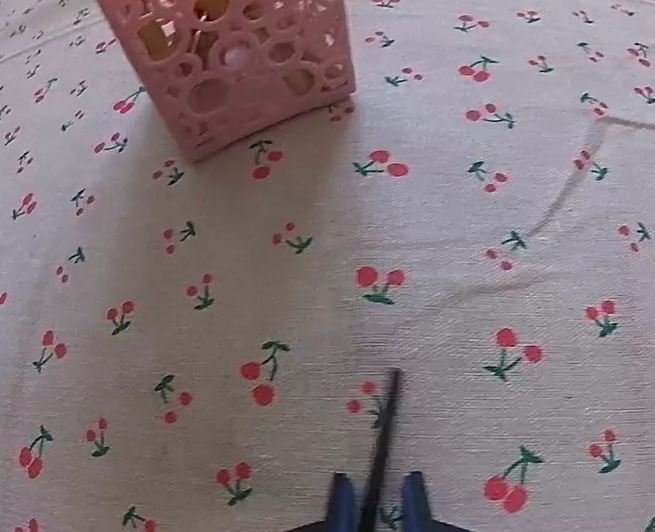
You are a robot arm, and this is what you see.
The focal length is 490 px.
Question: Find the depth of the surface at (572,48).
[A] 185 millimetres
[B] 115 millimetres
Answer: A

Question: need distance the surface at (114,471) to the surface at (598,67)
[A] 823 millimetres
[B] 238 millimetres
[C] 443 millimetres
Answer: B

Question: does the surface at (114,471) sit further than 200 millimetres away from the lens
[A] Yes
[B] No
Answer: B

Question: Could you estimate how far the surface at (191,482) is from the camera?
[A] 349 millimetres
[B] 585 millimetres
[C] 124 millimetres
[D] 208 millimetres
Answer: C

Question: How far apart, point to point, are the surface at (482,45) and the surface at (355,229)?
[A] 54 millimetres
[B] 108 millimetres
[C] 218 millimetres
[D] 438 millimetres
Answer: B

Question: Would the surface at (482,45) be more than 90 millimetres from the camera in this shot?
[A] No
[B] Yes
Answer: B

